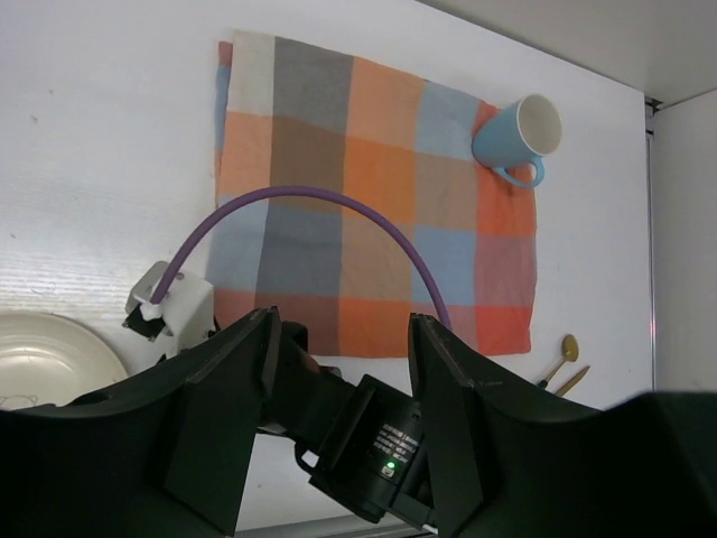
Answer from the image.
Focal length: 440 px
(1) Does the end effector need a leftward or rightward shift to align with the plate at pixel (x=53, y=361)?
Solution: left
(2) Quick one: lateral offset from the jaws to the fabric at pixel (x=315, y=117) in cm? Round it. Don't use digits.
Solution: left: five centimetres
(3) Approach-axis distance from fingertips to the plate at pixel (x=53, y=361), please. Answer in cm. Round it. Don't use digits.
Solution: eleven centimetres
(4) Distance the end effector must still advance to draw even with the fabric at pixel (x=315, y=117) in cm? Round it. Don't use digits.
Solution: forty centimetres
